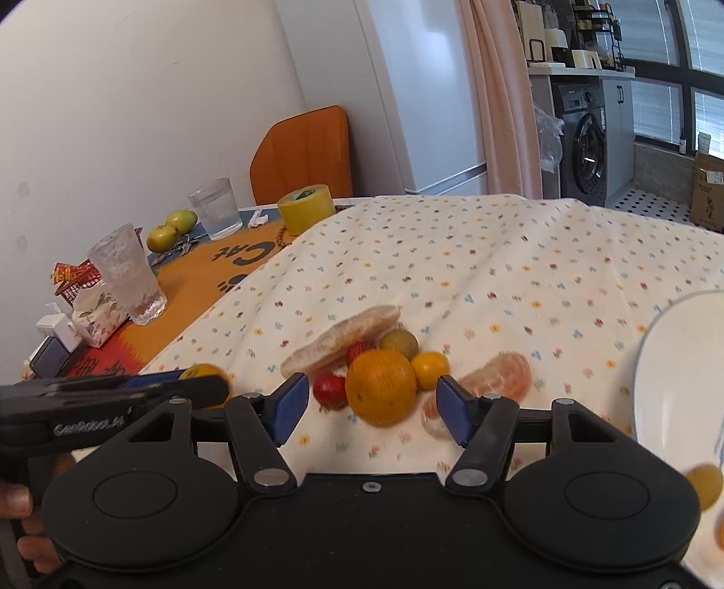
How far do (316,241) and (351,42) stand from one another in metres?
0.747

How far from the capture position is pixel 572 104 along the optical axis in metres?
1.157

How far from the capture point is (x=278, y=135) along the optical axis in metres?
1.100

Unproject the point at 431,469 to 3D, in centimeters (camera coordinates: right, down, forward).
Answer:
(3.1, 9.0, 16.2)

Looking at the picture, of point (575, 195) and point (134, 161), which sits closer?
point (134, 161)

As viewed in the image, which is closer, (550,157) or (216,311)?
(216,311)

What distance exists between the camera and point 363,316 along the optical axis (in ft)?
0.770

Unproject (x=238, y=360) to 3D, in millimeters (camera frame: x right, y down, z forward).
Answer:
(-108, 49, 253)

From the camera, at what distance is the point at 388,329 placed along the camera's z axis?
0.232 m

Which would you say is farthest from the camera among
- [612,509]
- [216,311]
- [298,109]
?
[298,109]

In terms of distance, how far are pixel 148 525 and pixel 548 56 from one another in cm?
193.5

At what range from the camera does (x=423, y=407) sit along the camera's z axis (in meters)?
0.189

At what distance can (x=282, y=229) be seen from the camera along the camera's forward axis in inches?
19.95

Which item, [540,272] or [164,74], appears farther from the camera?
[164,74]

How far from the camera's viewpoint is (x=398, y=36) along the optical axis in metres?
0.703

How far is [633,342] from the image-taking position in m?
0.182

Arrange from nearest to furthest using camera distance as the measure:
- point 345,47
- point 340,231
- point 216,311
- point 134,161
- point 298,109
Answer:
point 216,311
point 340,231
point 345,47
point 134,161
point 298,109

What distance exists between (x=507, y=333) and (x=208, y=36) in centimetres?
135.4

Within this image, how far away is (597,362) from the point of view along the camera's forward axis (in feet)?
0.597

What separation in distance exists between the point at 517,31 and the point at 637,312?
44.37 inches

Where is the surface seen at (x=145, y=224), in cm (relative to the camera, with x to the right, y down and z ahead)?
(-81.3, -26.9, 98.2)

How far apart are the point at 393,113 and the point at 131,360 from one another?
0.833 metres

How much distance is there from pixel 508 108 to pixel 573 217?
32.25 inches
